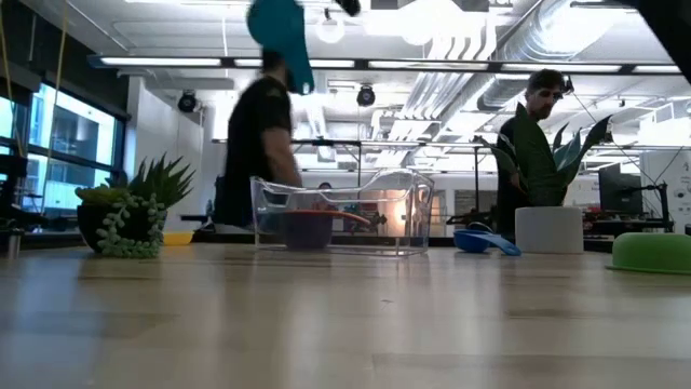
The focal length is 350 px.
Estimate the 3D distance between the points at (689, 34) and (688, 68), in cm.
4.0
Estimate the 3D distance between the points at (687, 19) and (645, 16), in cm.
4.6
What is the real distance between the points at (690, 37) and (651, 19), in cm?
4.8
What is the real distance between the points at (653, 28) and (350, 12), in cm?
37.4
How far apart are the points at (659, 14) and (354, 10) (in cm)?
36.6
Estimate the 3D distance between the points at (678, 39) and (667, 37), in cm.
1.2
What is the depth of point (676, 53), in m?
0.400
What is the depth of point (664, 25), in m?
0.397
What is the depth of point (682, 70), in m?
0.403
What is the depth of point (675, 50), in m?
0.399
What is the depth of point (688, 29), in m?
0.376
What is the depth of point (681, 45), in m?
0.391
